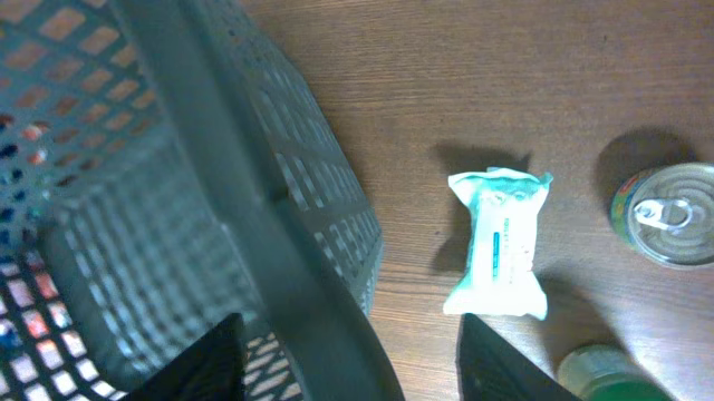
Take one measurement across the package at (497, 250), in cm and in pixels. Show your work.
Physical span ~ 12.0 cm
Opposite edges: (495, 314), (501, 169)
Apparent span = sqrt((501 - 495)**2 + (314 - 169)**2) = 145 px
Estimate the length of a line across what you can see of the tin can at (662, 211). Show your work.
Physical span ~ 7.1 cm
Opposite edges: (662, 168), (662, 263)
Apparent span = 263 - 168 = 95 px
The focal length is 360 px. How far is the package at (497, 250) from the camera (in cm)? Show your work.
Depth = focal length * physical span / apparent span = 360 * 12.0 / 145 = 29.8 cm
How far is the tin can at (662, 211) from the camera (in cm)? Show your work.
Depth = focal length * physical span / apparent span = 360 * 7.1 / 95 = 26.9 cm
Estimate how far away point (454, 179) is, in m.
0.30
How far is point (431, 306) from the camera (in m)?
0.34
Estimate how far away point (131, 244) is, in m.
0.38
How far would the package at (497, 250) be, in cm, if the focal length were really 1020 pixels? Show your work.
Depth = focal length * physical span / apparent span = 1020 * 12.0 / 145 = 84.4 cm
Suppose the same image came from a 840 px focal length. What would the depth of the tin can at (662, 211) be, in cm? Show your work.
Depth = focal length * physical span / apparent span = 840 * 7.1 / 95 = 62.8 cm
